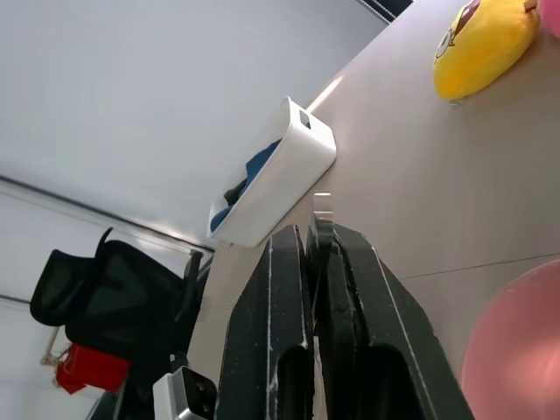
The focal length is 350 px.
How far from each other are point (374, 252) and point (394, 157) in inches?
12.71

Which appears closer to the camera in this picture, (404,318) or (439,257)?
(404,318)

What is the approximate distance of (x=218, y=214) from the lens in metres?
0.551

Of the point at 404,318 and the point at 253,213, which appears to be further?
the point at 253,213

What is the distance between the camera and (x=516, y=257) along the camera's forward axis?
0.225 meters

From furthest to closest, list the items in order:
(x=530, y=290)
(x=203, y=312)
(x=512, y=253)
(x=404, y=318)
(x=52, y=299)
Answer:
(x=52, y=299) → (x=203, y=312) → (x=512, y=253) → (x=530, y=290) → (x=404, y=318)

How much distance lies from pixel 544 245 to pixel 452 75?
0.156 meters

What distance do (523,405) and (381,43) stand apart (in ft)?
1.576

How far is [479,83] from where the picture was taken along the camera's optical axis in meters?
0.285

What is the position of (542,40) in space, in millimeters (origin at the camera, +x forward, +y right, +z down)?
(275, 214, -137)

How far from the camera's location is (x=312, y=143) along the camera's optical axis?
453 millimetres

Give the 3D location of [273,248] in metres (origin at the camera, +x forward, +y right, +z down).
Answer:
(0.079, 0.000, 0.009)

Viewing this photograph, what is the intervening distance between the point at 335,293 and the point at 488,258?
22.4cm

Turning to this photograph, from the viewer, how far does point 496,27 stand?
0.258m

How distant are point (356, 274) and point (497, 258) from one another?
218mm

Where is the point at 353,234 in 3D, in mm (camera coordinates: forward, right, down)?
(82, 19, 6)

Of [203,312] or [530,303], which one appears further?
[203,312]

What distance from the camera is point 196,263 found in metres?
1.051

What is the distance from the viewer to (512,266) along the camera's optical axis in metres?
0.226

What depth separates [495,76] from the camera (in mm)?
279

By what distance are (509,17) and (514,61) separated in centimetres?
3.3

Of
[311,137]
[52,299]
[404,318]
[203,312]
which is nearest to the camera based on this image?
[404,318]

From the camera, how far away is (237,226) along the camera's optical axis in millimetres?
559
